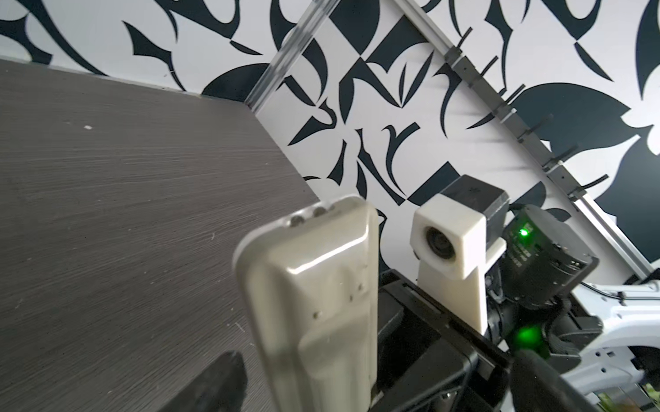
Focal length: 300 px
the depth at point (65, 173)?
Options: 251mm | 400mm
400mm
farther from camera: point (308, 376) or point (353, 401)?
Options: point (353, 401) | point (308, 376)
point (353, 401)
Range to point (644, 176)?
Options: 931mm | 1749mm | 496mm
496mm
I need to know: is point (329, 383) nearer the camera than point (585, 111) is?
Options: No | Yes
Yes
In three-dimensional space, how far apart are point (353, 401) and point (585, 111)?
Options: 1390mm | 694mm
694mm
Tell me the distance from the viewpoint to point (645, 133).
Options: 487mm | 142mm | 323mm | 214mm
487mm
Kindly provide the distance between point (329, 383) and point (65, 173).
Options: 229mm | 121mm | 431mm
431mm
